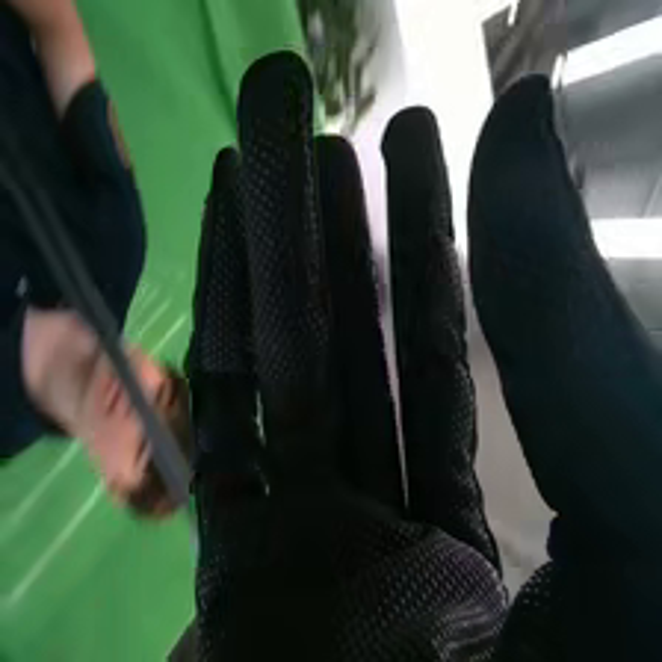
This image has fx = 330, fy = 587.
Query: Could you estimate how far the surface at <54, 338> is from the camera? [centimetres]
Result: 58 cm.
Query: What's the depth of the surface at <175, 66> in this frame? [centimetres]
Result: Its depth is about 118 cm.
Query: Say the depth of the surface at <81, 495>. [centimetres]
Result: Approximately 116 cm.
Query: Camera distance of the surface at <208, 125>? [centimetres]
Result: The camera is 127 cm from the surface at <208, 125>.
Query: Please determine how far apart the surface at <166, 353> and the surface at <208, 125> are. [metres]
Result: Approximately 0.51 m.
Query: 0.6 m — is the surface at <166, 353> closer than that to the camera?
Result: No.
